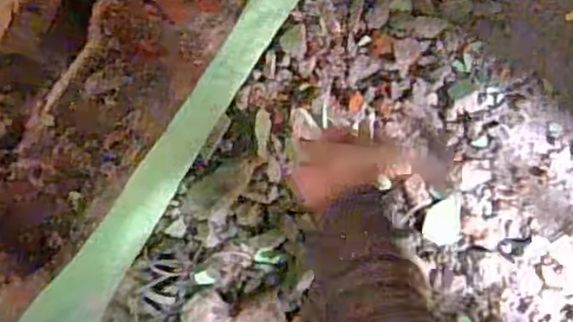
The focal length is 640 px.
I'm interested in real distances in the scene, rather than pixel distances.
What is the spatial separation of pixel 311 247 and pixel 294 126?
231mm

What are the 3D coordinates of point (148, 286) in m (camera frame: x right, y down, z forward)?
(-0.242, 0.221, 1.261)

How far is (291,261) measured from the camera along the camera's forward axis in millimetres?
1252

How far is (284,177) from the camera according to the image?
1.224 meters

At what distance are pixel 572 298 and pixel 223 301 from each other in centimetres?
69.7

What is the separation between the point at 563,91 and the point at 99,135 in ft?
3.068

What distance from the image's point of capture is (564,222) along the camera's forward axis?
1305 millimetres

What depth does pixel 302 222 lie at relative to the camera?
1230 millimetres

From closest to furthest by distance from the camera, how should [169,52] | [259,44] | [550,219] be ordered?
[169,52], [259,44], [550,219]

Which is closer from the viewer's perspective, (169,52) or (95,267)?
(169,52)

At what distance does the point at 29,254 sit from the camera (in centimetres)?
70.6

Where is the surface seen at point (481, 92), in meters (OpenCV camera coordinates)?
(0.395, -0.137, 1.260)

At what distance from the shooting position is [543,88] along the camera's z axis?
125.7 cm

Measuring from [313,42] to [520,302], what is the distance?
680mm

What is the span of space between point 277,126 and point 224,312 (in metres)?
0.367

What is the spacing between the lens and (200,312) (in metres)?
1.283

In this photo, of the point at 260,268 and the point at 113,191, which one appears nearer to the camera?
the point at 113,191

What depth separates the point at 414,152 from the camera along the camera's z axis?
127.0 centimetres

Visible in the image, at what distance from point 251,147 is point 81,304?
410 mm

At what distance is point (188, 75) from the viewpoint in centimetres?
72.3

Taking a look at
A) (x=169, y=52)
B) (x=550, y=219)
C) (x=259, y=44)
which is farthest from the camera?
(x=550, y=219)

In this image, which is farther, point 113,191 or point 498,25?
point 498,25

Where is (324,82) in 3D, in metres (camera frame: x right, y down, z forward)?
(0.072, -0.147, 1.194)
